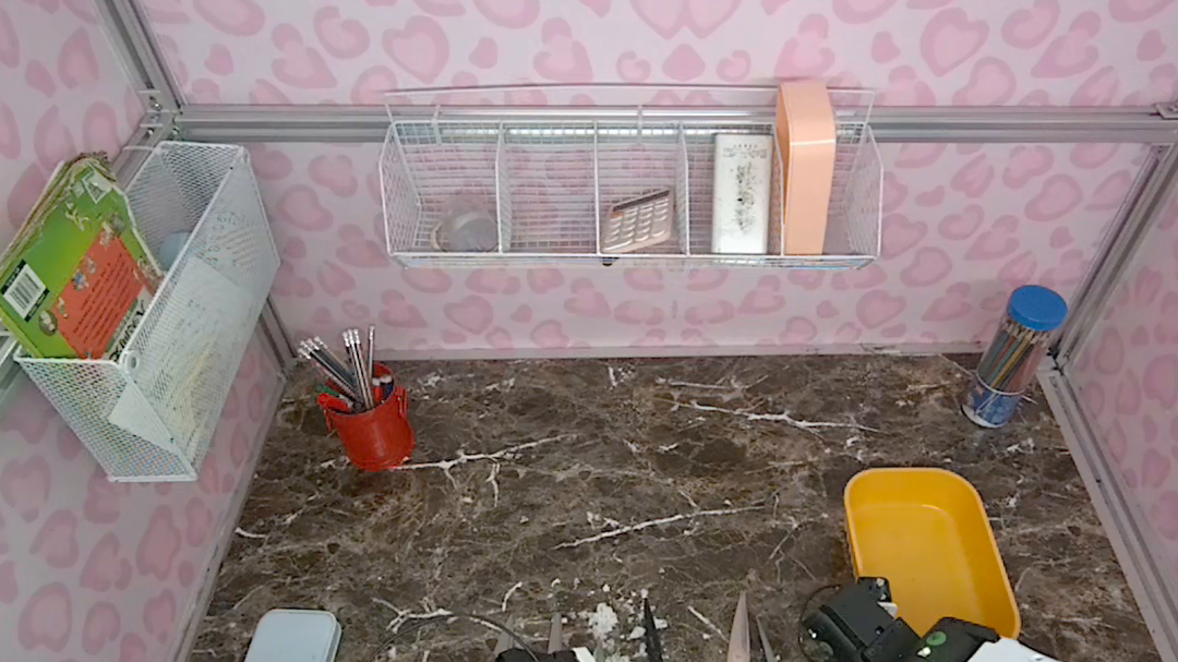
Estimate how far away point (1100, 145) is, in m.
1.021
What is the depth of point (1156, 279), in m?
1.074
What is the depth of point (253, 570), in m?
1.009
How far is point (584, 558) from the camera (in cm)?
101.1
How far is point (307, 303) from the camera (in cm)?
120.3
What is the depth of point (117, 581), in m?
0.894
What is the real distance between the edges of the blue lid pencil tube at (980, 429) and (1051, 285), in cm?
21.7
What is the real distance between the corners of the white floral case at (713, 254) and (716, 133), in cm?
13.7
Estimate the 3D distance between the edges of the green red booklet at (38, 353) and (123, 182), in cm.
18.5
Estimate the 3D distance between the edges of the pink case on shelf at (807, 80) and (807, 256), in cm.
18.7
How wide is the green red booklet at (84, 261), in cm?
16.3
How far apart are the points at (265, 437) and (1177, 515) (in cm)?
123.8
